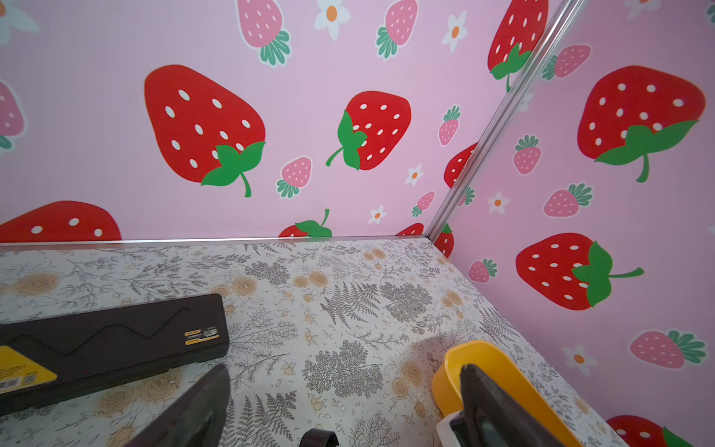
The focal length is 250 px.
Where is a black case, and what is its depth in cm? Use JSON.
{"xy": [105, 348], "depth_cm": 28.9}
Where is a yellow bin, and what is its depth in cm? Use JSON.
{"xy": [480, 352], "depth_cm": 46.2}
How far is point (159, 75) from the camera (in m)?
0.35
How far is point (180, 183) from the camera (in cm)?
44.7
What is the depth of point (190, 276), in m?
0.43
